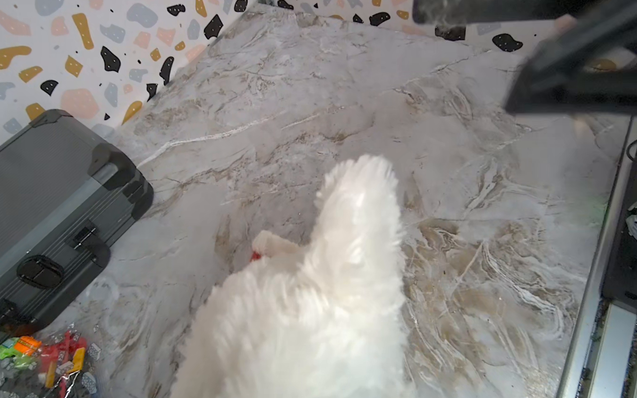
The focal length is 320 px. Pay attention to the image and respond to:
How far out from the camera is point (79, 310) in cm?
37.8

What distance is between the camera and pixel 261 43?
67.0 centimetres

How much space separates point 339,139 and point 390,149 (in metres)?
0.078

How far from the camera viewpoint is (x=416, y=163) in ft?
1.529

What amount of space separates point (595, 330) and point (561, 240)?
0.093m

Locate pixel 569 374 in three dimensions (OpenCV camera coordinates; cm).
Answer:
(23.4, 15.5, 31.9)

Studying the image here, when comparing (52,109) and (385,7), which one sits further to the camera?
(385,7)

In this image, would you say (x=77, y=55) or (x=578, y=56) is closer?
(x=578, y=56)

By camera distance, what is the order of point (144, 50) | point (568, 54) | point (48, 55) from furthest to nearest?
point (144, 50), point (48, 55), point (568, 54)

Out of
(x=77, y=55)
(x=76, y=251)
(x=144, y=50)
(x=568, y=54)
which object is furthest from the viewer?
(x=144, y=50)

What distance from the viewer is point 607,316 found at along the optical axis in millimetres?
346

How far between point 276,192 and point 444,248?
228mm

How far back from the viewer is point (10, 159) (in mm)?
403

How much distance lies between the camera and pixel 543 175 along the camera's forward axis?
1.442 feet

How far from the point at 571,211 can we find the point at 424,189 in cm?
16.1

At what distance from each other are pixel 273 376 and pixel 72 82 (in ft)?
2.103

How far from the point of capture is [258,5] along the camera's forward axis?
0.758m

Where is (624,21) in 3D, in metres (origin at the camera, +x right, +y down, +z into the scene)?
(0.066, -0.036, 0.080)

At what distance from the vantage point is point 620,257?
1.211 feet

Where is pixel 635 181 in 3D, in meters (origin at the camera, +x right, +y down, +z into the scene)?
(0.363, -0.017, 0.415)

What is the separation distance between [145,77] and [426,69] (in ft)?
1.729

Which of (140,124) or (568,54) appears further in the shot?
(140,124)

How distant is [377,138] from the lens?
0.499 m
